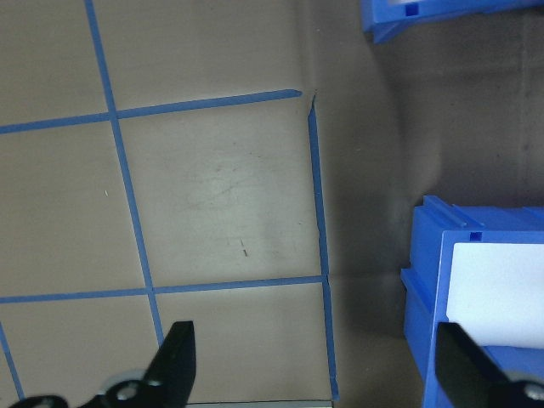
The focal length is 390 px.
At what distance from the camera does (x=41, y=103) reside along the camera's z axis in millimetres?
482

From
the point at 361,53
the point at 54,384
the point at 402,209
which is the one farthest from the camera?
the point at 54,384

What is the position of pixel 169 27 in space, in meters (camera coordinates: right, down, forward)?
(-0.121, -0.202, 0.448)

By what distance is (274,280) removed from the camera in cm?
52.1

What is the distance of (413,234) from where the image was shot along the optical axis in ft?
1.58

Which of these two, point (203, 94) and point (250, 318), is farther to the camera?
point (250, 318)

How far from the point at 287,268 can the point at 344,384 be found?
0.634 ft

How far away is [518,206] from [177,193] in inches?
16.41

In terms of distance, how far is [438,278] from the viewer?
361 millimetres

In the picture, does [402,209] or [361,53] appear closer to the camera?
[361,53]

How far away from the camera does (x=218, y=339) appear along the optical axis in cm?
55.1

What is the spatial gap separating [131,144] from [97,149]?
4.5 cm

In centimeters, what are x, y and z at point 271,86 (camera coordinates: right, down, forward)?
(-0.5, -13.7, 45.7)

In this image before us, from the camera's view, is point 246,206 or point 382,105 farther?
point 246,206

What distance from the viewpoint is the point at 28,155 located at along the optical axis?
50.0 centimetres

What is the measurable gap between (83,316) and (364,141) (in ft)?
1.49

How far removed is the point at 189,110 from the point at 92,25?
0.14 metres

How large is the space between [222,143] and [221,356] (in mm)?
301

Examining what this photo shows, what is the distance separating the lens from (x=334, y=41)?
439mm

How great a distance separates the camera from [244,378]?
0.56 meters

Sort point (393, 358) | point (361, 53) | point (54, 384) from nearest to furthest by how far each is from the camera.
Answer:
point (361, 53), point (393, 358), point (54, 384)

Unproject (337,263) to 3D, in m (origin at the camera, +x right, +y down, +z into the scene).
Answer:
(0.079, 0.077, 0.508)

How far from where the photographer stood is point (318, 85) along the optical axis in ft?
1.49
